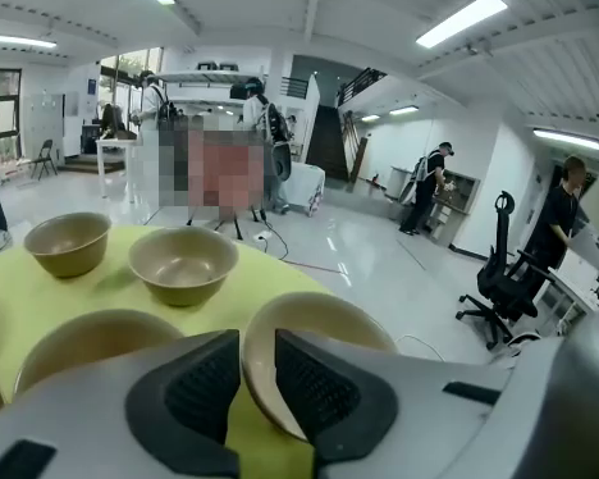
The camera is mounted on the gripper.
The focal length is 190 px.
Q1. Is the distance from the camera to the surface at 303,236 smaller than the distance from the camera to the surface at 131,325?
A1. nope

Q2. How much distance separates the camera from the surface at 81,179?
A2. 2.14 meters

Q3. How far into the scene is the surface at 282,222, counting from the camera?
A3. 2.44 meters

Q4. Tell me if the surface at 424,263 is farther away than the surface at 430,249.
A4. nope

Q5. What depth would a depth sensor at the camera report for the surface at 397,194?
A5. 4.44 meters

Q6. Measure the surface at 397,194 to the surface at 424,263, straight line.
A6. 2.45 meters

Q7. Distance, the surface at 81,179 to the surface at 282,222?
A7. 3.96 meters

